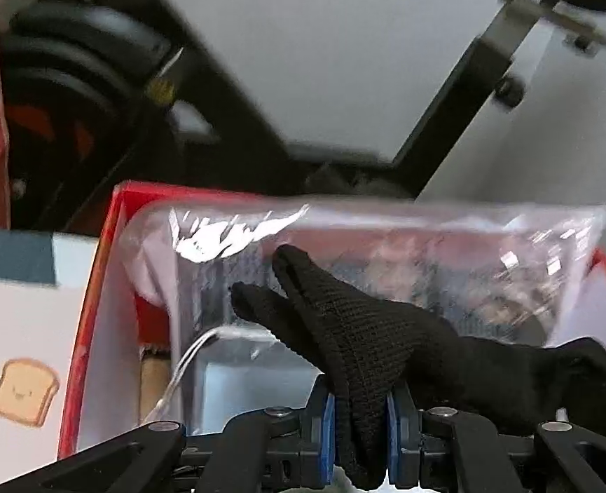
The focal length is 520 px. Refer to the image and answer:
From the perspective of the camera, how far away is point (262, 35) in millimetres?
928

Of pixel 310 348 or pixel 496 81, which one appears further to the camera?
pixel 496 81

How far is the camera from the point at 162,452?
0.279 feet

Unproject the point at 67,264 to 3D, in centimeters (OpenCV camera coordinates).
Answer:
(-18.2, 1.3, 37.4)

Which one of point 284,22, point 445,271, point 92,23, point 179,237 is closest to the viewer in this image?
point 179,237

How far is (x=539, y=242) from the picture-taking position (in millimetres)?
276

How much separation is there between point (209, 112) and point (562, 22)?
1.753ft

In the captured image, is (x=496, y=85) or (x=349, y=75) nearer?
(x=496, y=85)

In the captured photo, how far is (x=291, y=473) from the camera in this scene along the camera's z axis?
0.318 ft

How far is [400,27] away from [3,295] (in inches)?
33.20

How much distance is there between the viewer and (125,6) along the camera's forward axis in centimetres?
62.2

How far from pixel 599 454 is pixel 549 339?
0.236m

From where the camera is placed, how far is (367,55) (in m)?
0.959

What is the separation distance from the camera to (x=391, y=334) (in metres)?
0.141

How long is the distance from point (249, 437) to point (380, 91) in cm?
98.7

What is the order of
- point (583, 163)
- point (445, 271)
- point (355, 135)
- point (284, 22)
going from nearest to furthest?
point (445, 271) → point (583, 163) → point (284, 22) → point (355, 135)

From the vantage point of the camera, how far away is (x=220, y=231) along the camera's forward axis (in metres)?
0.231

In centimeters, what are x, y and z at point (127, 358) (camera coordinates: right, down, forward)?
(-9.1, 5.6, 25.4)

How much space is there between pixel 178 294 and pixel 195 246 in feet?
0.073

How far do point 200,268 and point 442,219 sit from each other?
0.404ft

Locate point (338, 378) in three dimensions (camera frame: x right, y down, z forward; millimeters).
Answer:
(9, 35, 137)

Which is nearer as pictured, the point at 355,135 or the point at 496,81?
the point at 496,81

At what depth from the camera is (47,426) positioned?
10.61 inches
